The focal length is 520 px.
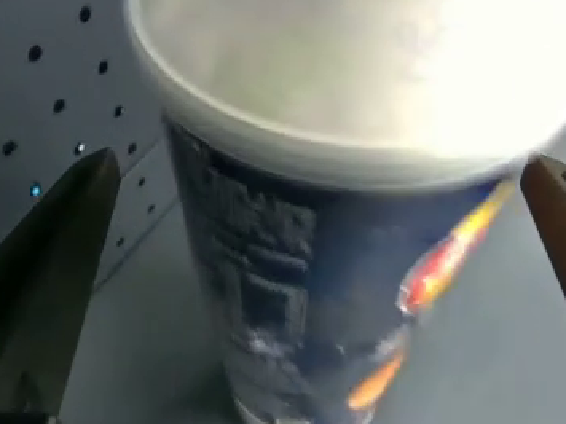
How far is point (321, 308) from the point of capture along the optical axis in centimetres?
10.9

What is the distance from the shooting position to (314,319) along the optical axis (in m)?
0.113

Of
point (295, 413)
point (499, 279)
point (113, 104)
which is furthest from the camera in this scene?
point (499, 279)

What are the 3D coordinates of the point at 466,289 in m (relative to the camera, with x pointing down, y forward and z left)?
(0.040, 0.271, -0.095)

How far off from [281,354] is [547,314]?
18.7cm

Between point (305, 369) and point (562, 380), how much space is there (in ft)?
0.550

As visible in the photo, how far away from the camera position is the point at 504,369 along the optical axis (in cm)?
24.6

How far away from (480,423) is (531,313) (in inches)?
2.50

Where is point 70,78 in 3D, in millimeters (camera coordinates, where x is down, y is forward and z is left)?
(-51, 198, 81)

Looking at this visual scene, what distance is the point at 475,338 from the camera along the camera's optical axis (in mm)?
255

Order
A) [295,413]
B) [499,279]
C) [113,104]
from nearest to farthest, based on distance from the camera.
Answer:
1. [295,413]
2. [113,104]
3. [499,279]

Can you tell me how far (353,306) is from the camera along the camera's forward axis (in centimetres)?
11.0

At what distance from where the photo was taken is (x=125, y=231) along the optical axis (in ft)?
0.884

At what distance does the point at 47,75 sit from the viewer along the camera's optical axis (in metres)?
0.188

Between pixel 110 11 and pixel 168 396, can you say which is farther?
pixel 168 396

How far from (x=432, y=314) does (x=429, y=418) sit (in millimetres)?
50

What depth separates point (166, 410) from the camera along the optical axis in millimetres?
238

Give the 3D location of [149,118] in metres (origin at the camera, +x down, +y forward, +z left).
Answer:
(-0.045, 0.249, 0.064)

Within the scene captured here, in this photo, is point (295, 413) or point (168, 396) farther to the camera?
point (168, 396)

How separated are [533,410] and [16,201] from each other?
235 millimetres

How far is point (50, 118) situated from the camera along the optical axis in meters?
0.197

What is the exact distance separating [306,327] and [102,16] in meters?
0.148

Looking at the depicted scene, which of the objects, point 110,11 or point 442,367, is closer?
point 110,11
